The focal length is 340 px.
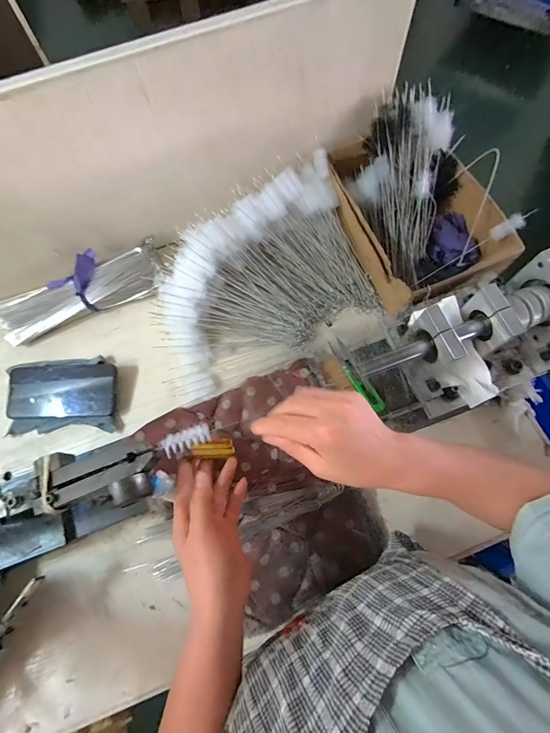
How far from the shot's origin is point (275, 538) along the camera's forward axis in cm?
43.9

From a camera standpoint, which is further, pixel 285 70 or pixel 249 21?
pixel 285 70

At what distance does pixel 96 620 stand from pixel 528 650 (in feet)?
1.519

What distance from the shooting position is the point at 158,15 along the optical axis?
1893 mm

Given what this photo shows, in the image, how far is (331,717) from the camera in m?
0.210

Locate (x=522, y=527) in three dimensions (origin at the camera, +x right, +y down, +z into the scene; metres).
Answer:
(0.205, 0.133, 0.280)

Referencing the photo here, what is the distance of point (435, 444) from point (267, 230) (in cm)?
38.6

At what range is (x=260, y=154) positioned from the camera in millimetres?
497

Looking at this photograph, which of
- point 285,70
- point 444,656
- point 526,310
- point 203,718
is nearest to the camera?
point 444,656

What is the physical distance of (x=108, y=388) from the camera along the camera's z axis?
0.495m

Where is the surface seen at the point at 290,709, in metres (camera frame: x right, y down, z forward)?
(0.011, 0.233, 0.229)

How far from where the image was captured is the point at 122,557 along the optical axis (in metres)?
0.448

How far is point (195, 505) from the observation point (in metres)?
0.312

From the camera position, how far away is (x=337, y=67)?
1.463 ft

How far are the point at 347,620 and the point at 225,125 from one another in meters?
0.565

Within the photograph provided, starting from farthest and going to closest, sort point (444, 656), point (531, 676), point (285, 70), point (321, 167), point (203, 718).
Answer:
point (321, 167), point (285, 70), point (203, 718), point (444, 656), point (531, 676)

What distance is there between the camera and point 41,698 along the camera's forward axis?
0.410 m

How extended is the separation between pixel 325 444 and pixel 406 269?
0.370 m

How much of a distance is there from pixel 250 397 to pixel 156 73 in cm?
38.7

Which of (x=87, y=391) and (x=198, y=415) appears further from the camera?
(x=87, y=391)

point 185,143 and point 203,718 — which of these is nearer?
point 203,718

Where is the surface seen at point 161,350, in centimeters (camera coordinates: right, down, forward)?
(-17.7, -2.4, 52.9)

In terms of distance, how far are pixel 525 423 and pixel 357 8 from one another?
57.3 centimetres
